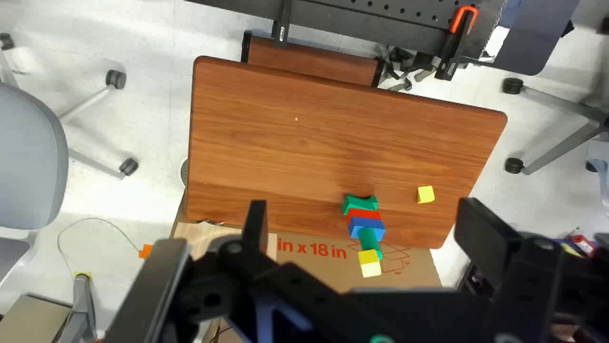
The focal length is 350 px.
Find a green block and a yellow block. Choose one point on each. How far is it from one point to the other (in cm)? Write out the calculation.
Green block: at (354, 203), depth ≈ 70.2 cm
Yellow block: at (367, 256), depth ≈ 57.7 cm
Difference across the image ≈ 7.7 cm
Depth difference = 70.2 − 57.7 = 12.5 cm
Distance = √(difference across the image² + depth difference²) = √(7.7² + 12.5²) = 14.7 cm
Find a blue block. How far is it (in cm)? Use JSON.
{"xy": [358, 223], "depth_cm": 64.6}
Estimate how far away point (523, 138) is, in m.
1.56
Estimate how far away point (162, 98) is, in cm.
136.7
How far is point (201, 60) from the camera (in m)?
0.59
